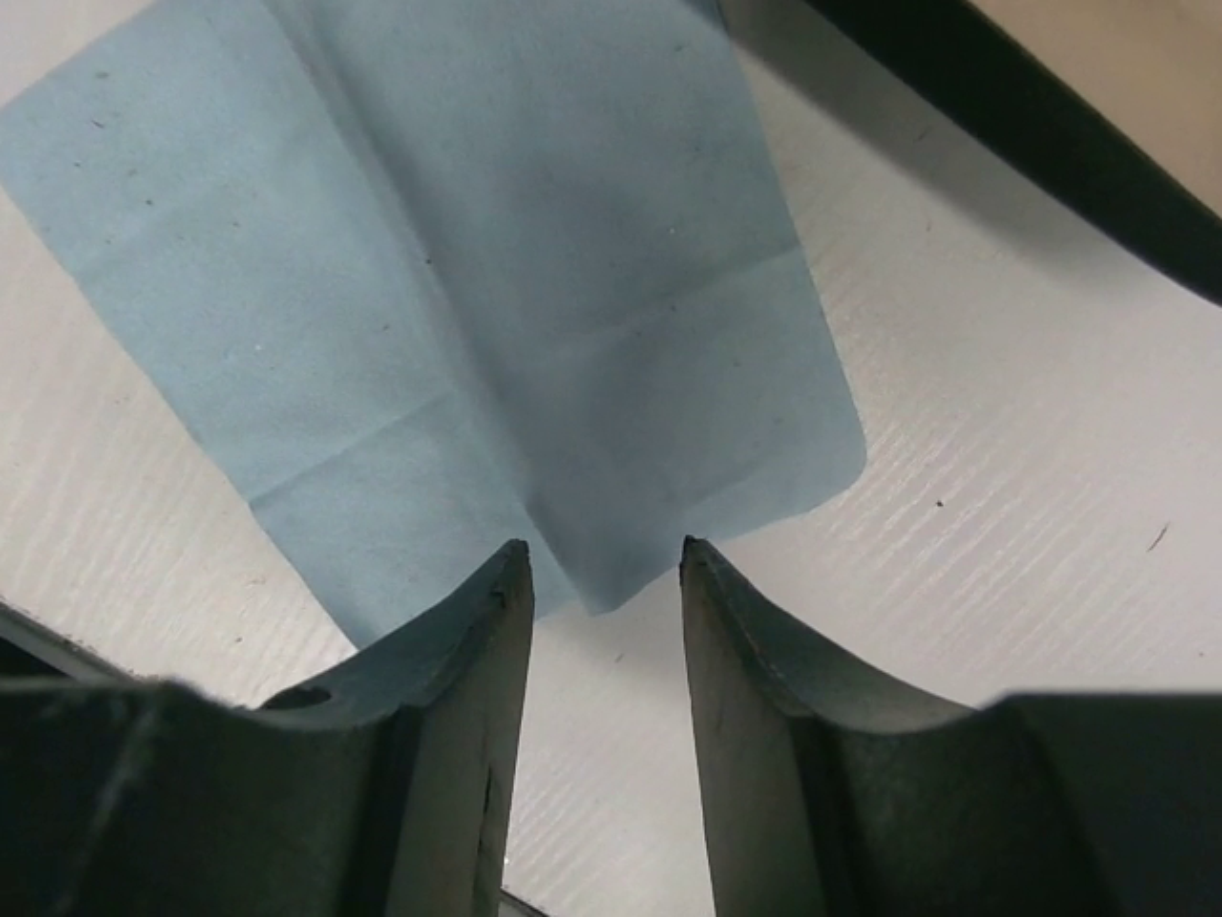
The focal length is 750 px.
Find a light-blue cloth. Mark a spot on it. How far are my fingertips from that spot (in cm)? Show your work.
Where the fingertips would meet: at (606, 557), depth ≈ 14.9 cm
Light-blue cloth: at (451, 266), depth ≈ 14.3 cm
Forward = object depth - fingertip depth = 14.3 - 14.9 = -0.6 cm
Right of the fingertips ≈ -3.0 cm
Down from the fingertips ≈ -5.6 cm
Straight-line distance = √(forward² + right² + down²) = √((-0.6)² + (-3.0)² + (-5.6)²) = 6.4 cm
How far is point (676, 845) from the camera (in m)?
0.185
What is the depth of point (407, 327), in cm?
14.6
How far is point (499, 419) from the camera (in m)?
0.152
